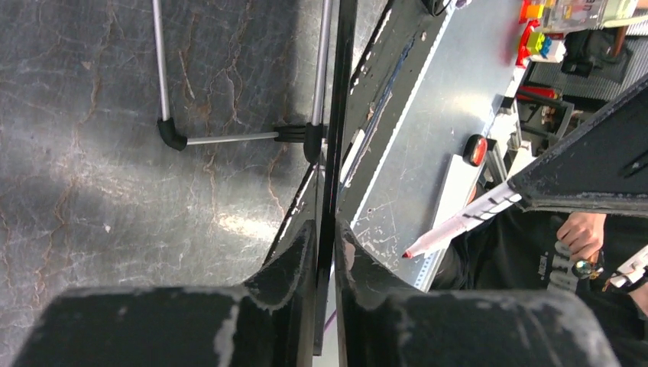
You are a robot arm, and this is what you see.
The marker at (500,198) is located 7.9 centimeters from the end effector's fingertips.
